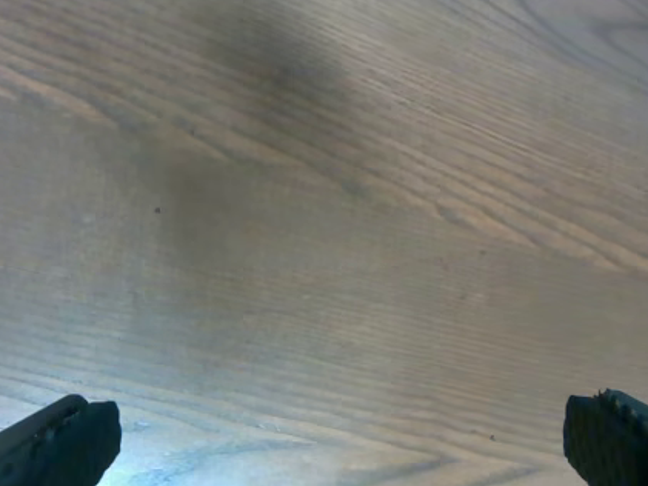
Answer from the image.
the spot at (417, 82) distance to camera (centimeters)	41.3
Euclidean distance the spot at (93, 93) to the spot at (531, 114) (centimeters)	35.8
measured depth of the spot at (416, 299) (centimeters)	38.0
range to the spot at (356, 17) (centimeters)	40.4
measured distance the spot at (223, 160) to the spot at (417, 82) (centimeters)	17.7
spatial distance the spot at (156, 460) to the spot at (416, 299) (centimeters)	20.9
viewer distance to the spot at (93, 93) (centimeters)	33.3
